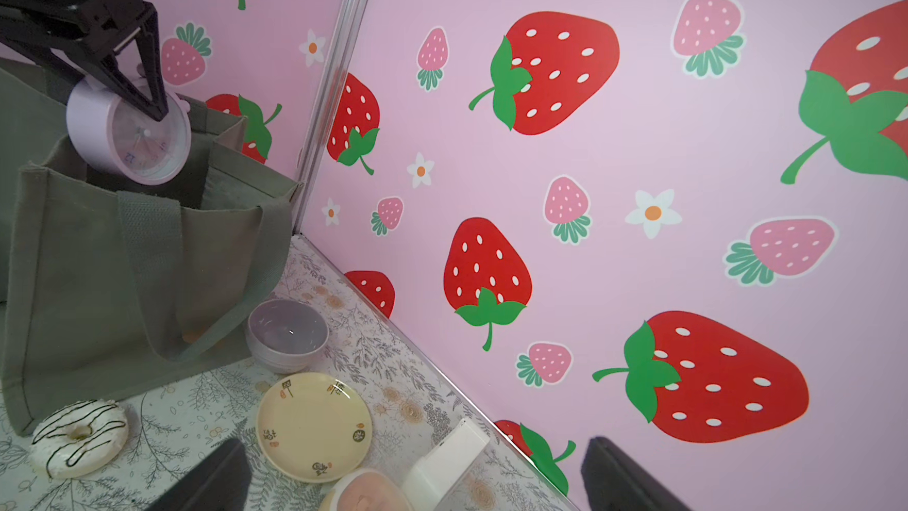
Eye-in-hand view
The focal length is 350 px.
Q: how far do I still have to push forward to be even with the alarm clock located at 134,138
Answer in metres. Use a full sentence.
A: The approach depth from the fingertips to the alarm clock located at 134,138 is about 0.246 metres.
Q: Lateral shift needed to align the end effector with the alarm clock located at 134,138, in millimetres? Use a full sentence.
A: In the left-right direction, the alarm clock located at 134,138 is displaced from the claw by 245 millimetres to the left.
